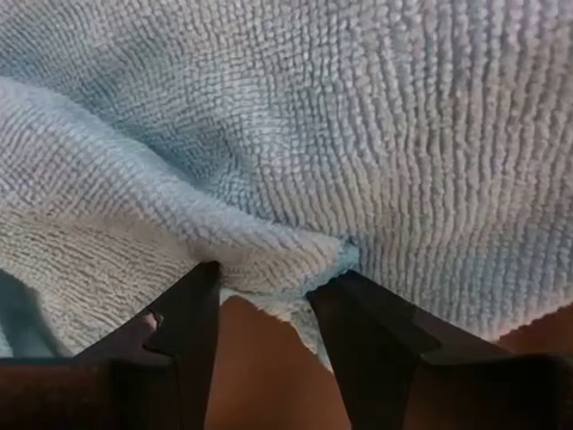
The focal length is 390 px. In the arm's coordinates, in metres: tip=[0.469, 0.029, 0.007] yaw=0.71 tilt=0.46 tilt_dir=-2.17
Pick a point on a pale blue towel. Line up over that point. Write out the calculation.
Pale blue towel: at (271, 265)
Going straight down, the gripper lands at: (273, 281)
Gap right in the image: about 0.003 m
Gap up in the image: about 0.013 m
Image right, in the arm's axes = (cos(yaw), sin(yaw)) = (cos(0.71), sin(0.71)) = (0.758, 0.652)
Image up, in the arm's axes = (-sin(yaw), cos(yaw)) = (-0.652, 0.758)
Move = gap right * image right + gap up * image up = 0.003 * (0.758, 0.652) + 0.013 * (-0.652, 0.758) = (-0.006, 0.012) m
New position = tip + move = (0.469, 0.029) + (-0.006, 0.012) = (0.463, 0.041) m
Distance to move = sqrt((-0.006)^2 + 0.012^2) = 0.013 m
Lined up before the move (within 0.02 m)? 0.013 < 0.02, so yes
